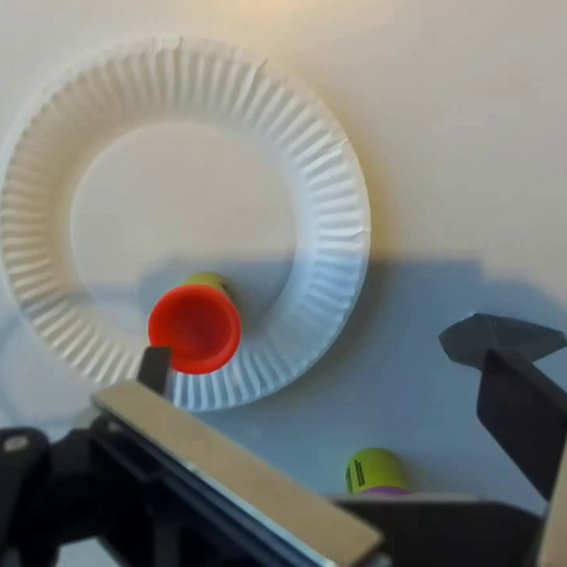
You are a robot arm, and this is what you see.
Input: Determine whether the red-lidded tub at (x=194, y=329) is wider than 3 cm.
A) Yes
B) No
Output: A
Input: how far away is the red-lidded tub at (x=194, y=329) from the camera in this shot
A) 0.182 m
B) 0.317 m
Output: B
